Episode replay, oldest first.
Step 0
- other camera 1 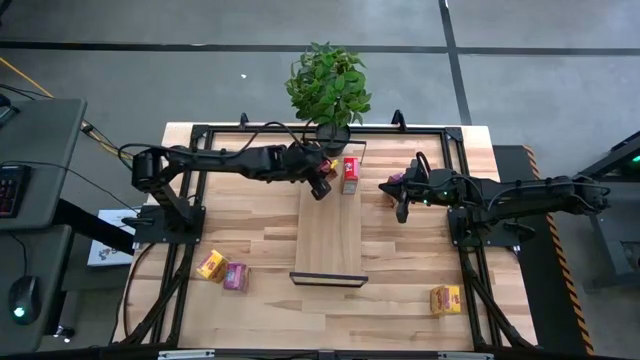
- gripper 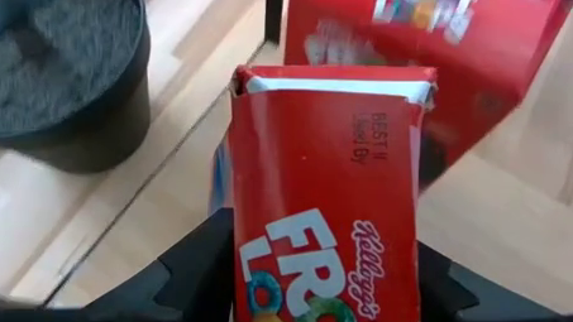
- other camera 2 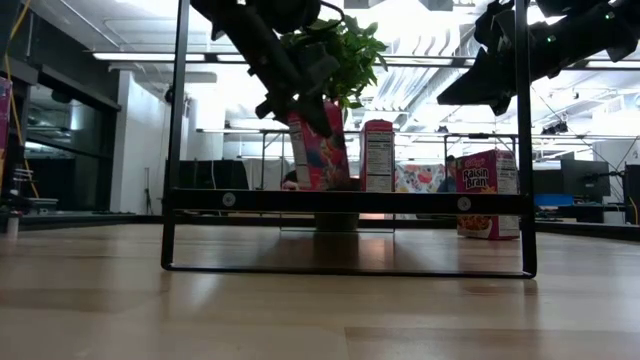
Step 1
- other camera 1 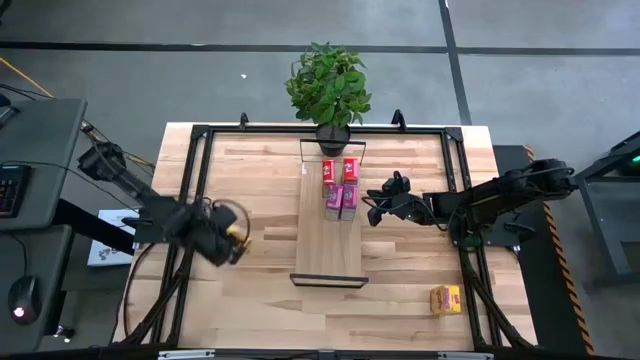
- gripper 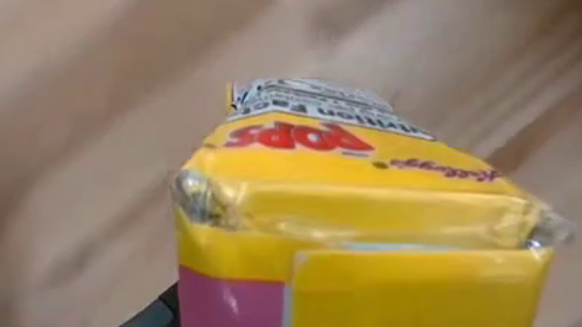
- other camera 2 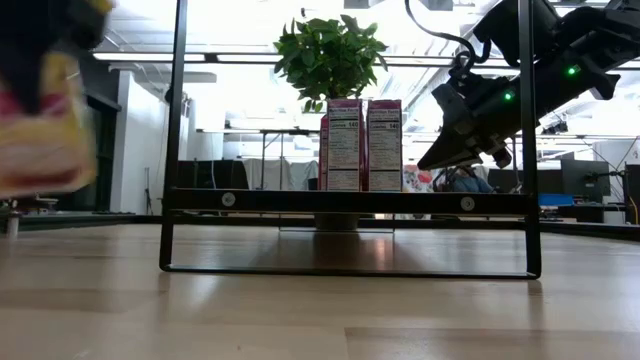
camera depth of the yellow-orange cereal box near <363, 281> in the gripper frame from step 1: 4cm
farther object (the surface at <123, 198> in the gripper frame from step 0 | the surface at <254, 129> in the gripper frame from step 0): The surface at <123, 198> in the gripper frame from step 0
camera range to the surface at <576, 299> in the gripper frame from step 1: 25cm
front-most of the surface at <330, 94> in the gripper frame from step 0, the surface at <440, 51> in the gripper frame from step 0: The surface at <330, 94> in the gripper frame from step 0
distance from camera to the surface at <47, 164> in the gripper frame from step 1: 19cm
